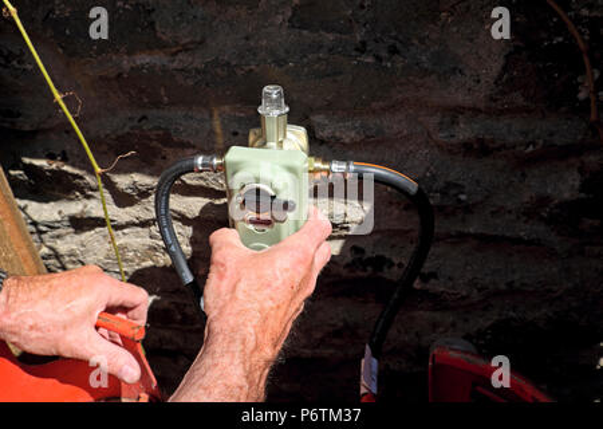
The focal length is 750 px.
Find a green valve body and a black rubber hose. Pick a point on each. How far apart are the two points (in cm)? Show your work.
Green valve body: at (268, 177), depth ≈ 68.6 cm
Black rubber hose: at (417, 251), depth ≈ 83.1 cm
Difference across the image ≈ 17.5 cm
Depth difference = 83.1 − 68.6 = 14.5 cm
Straight-line distance = √(difference across the image² + depth difference²) = √(17.5² + 14.5²) = 22.7 cm
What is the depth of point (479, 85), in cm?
81.6
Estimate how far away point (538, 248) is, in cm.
91.5
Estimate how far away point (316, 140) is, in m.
0.869
